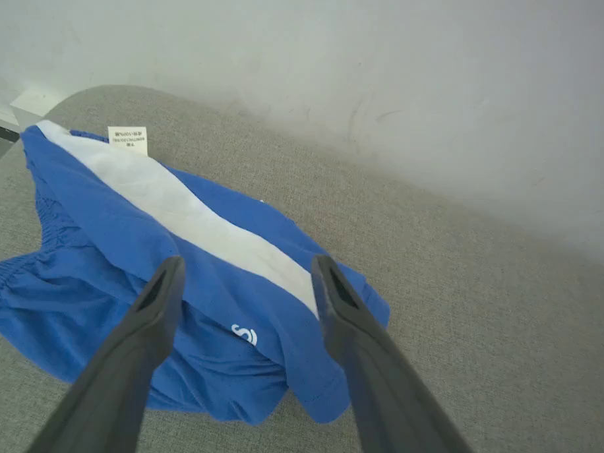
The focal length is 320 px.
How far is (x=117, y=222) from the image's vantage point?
0.591 feet

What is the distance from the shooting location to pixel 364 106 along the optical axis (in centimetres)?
42.5

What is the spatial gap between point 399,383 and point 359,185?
0.286 m

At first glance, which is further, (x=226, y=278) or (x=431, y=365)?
(x=431, y=365)

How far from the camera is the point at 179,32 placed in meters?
0.396

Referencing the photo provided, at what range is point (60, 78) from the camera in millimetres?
503

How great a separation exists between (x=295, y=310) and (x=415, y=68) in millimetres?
321

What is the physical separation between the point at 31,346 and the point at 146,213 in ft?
0.307

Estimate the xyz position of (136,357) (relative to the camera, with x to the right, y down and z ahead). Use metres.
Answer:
(-0.034, 0.027, 0.064)

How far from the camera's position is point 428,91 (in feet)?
1.284

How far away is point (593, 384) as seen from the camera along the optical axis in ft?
0.968

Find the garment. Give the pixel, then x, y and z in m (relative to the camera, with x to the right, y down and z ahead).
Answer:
[105,207], at (-0.117, -0.011, 0.182)

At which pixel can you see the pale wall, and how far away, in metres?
(434, 88), 0.386 metres

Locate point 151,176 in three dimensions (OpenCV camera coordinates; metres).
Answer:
(-0.103, -0.034, 0.213)

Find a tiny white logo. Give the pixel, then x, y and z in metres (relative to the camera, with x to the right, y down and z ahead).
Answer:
(244, 333), at (-0.028, 0.053, 0.161)

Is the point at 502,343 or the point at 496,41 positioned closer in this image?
the point at 502,343

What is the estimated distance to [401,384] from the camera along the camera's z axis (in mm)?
65

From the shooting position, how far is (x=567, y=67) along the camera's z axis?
13.27 inches

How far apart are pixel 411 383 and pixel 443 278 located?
25.6cm

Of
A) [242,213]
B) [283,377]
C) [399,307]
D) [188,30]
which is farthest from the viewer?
[188,30]
